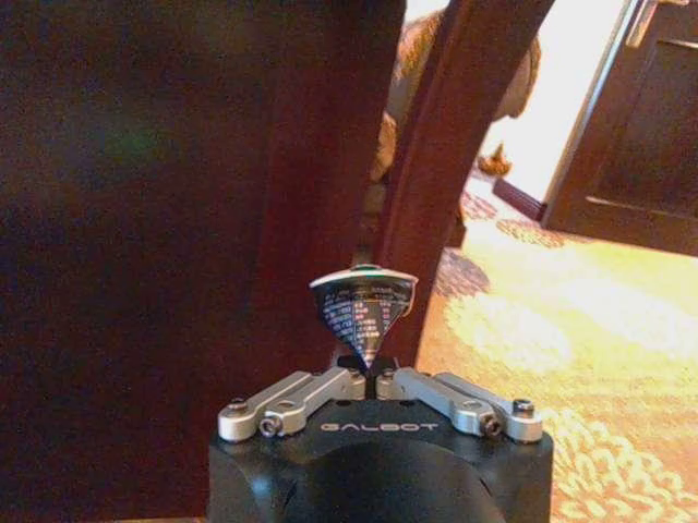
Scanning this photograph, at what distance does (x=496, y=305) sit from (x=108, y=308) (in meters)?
0.96

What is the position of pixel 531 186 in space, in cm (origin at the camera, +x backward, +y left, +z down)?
(-203.6, -89.5, -37.4)

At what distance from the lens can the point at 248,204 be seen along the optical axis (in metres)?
0.73

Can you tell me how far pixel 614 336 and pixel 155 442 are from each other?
1.16 m

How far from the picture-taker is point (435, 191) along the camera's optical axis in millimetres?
403

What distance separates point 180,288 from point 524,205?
5.859 feet

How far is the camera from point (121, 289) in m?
0.70

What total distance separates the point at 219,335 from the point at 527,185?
1.80 metres

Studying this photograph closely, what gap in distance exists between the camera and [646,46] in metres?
1.57

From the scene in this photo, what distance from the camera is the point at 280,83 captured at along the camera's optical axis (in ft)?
2.13

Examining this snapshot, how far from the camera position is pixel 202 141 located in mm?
657

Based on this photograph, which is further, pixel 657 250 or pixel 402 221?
pixel 657 250

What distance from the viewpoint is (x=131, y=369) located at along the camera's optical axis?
25.52 inches

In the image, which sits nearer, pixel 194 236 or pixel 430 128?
pixel 430 128

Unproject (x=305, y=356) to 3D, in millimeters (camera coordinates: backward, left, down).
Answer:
(-746, 68, 162)

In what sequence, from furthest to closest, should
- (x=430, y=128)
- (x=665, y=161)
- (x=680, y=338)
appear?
(x=665, y=161) → (x=680, y=338) → (x=430, y=128)

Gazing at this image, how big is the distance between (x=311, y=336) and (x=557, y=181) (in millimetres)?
1527

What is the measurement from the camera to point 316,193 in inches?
29.33

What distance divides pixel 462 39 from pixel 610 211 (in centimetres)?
187.0

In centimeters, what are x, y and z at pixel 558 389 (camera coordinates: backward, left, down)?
(-91.0, -46.0, 26.9)

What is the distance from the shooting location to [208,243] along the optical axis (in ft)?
2.42

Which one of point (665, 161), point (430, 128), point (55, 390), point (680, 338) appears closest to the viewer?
point (430, 128)

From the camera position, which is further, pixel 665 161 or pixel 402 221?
pixel 665 161
